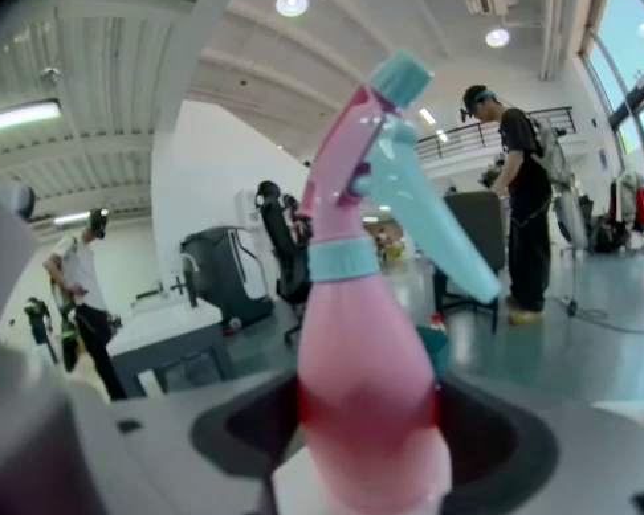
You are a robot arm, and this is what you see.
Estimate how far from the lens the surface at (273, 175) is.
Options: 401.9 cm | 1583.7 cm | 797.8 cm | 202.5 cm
401.9 cm
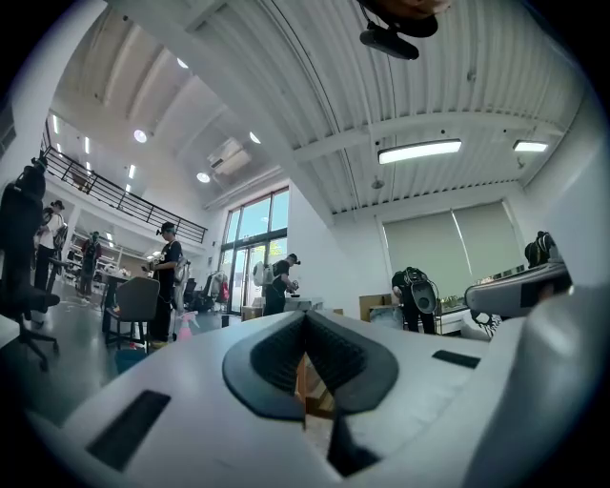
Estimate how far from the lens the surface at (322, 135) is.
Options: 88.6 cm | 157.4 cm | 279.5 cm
157.4 cm
